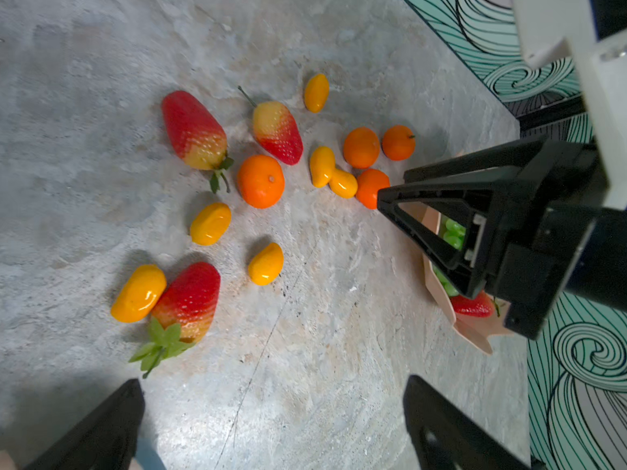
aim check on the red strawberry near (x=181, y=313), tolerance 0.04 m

No.

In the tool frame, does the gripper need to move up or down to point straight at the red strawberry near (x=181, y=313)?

down

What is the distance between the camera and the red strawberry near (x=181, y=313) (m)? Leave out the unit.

0.182

